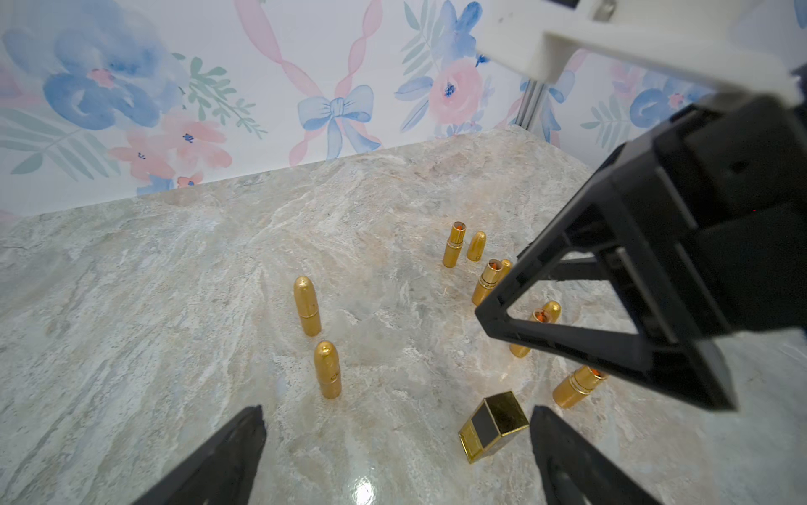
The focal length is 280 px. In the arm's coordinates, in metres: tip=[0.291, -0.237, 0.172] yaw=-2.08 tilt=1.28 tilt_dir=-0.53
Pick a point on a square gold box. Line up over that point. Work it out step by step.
Square gold box: pixel (497, 419)
Going straight down, the gripper lands at: (382, 503)
Gap right in the image ≈ 0.070 m
Gap up in the image ≈ 0.030 m
Image right, in the arm's axes = (cos(yaw), sin(yaw)) = (cos(-2.08), sin(-2.08)) = (-0.487, -0.873)
Image up, in the arm's axes = (-sin(yaw), cos(yaw)) = (0.873, -0.487)
Move = gap right · image right + gap up · image up = 0.070 · (-0.487, -0.873) + 0.030 · (0.873, -0.487) = (-0.008, -0.076) m
Goal = tip + move = (0.291, -0.237) + (-0.008, -0.076) = (0.283, -0.313) m
Distance to move = √((-0.008)² + (-0.076)²) = 0.076 m
Lined up to begin with (within 0.02 m)? 0.076 ≥ 0.02, so no
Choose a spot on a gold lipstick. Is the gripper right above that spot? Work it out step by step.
Gold lipstick: pixel (304, 286)
Going straight down, the gripper lands at: (382, 503)
Gap right in the image ≈ -0.076 m
Gap up in the image ≈ 0.128 m
Image right, in the arm's axes = (cos(yaw), sin(yaw)) = (cos(-2.08), sin(-2.08)) = (-0.487, -0.873)
Image up, in the arm's axes = (-sin(yaw), cos(yaw)) = (0.873, -0.487)
Move = gap right · image right + gap up · image up = -0.076 · (-0.487, -0.873) + 0.128 · (0.873, -0.487) = (0.149, 0.004) m
Goal = tip + move = (0.291, -0.237) + (0.149, 0.004) = (0.440, -0.233) m
Distance to move = √(0.149² + 0.004²) = 0.149 m
Lined up (within 0.02 m)? 0.149 ≥ 0.02, so no
